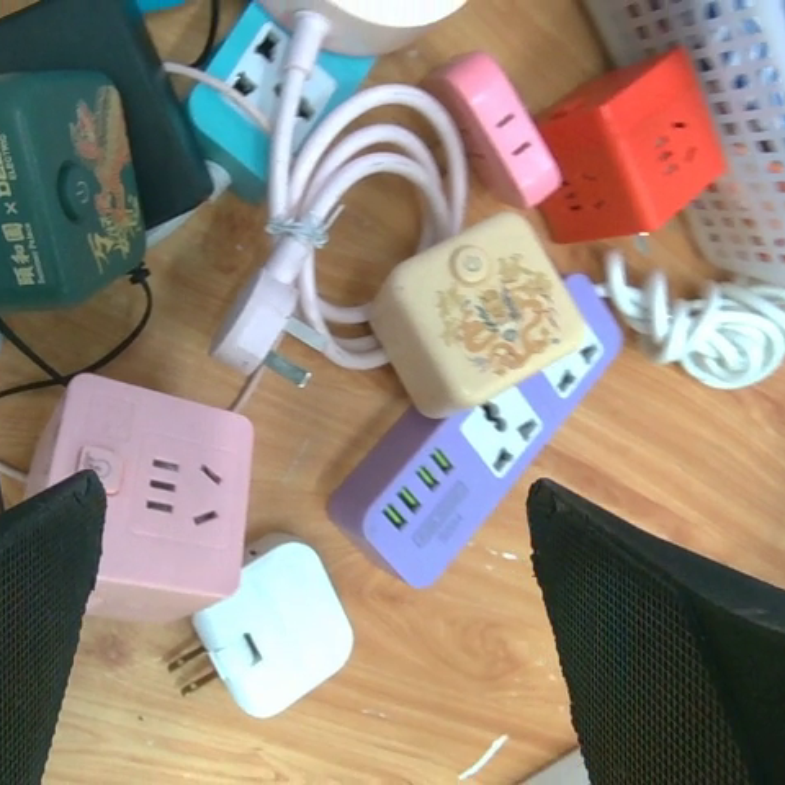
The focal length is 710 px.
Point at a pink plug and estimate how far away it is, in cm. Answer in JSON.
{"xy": [507, 151], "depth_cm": 27.1}
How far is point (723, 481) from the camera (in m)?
0.427
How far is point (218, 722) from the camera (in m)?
0.296
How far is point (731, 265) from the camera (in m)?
0.374
